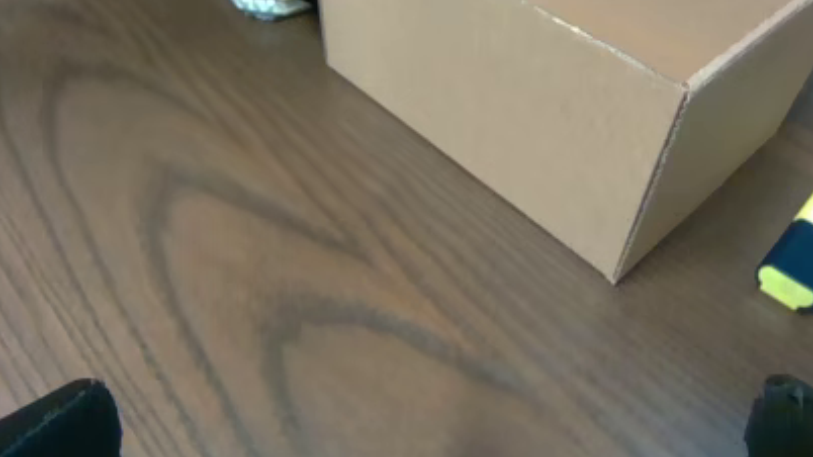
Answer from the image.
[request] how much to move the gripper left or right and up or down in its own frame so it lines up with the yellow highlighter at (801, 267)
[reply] Right by 145 millimeters and down by 61 millimeters.
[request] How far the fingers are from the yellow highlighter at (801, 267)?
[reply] Approximately 216 millimeters.
